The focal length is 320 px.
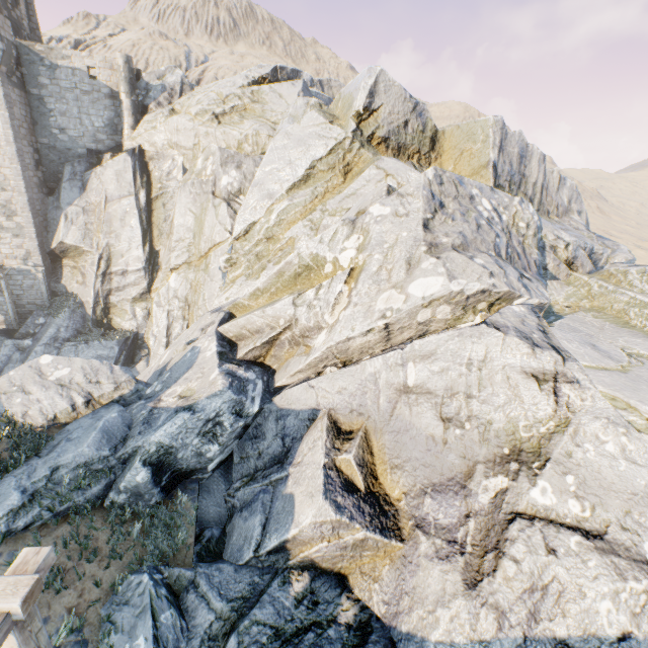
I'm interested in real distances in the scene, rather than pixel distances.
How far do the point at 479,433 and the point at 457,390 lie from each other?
792 millimetres

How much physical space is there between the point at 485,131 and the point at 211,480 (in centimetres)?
1880

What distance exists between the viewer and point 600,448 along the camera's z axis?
168 inches

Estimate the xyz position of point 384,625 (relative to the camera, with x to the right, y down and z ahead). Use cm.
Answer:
(78, 389, 418)

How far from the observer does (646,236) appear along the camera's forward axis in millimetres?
45688

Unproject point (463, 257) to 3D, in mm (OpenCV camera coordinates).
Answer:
(3221, -1534, 7496)

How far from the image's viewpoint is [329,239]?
9336 mm

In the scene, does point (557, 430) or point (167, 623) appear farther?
point (167, 623)

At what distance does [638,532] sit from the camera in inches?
146

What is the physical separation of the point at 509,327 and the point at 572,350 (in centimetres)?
391

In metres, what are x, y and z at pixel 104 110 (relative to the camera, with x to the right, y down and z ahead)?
(-16.08, -15.63, 23.77)

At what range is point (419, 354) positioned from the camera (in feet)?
20.9

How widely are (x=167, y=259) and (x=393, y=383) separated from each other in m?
20.0

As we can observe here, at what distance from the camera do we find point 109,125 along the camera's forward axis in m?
24.2

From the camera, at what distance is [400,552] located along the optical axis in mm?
4727

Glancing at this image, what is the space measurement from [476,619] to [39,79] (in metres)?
34.6

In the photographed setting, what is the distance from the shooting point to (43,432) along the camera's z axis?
27.8 ft

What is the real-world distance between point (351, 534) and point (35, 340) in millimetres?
26977

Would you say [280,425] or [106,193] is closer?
[280,425]

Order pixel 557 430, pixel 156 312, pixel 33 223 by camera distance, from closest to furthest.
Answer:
pixel 557 430 → pixel 156 312 → pixel 33 223

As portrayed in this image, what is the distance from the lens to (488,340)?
577 centimetres

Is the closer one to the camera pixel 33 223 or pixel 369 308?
pixel 369 308

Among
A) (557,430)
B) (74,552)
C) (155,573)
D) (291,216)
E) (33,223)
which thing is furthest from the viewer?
(33,223)
